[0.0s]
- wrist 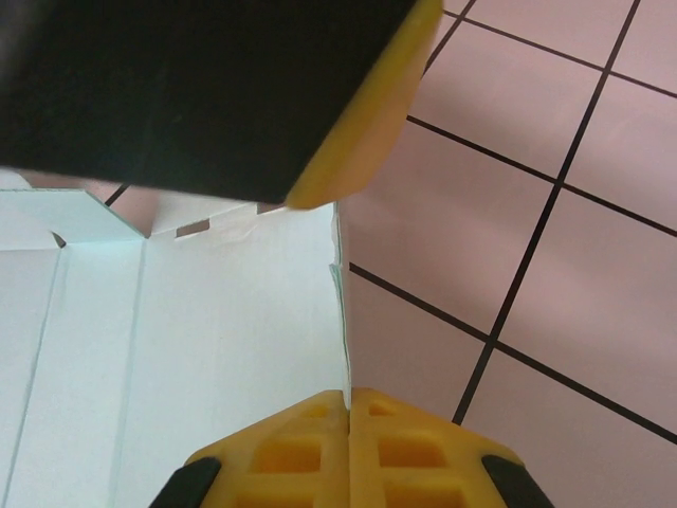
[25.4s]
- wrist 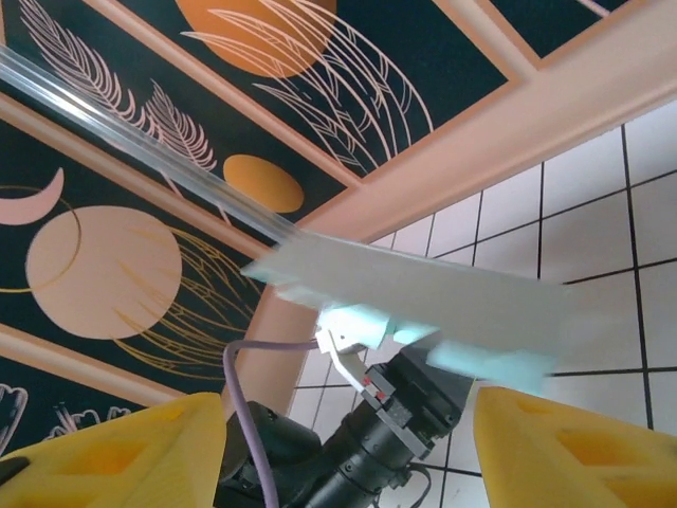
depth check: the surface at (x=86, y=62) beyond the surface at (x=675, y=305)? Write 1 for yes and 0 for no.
1
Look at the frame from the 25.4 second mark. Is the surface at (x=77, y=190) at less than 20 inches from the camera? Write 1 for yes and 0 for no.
0
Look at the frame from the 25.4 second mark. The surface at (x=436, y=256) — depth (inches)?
25.8 inches
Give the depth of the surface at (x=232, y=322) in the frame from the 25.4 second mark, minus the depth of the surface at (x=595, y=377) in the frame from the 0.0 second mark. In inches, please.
26.8 inches
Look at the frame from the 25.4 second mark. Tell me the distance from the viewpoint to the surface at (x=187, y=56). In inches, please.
24.9 inches
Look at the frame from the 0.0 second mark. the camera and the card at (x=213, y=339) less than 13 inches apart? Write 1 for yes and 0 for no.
1
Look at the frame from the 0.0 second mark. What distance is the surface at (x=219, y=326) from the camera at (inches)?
7.3 inches
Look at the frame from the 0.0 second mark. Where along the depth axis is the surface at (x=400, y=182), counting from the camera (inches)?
8.8 inches
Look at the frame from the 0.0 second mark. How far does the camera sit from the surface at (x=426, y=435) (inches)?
2.7 inches
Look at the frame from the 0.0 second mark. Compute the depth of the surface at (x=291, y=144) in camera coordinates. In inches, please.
2.1 inches
